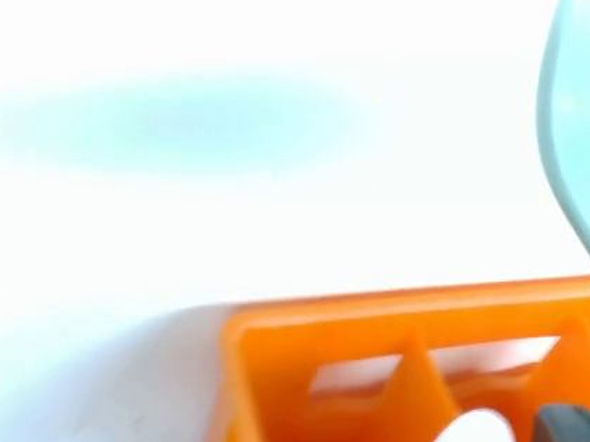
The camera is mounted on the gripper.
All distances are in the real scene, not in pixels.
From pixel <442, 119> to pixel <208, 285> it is 10 cm.
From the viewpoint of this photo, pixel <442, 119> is 26 cm away.
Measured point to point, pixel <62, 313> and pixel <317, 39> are 13 cm apart.
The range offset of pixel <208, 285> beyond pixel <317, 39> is 6 cm.
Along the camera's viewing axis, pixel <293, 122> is 25 cm out.
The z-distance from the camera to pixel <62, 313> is 28 cm.
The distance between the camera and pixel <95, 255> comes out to 27 cm.
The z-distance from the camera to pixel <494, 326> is 31 cm.
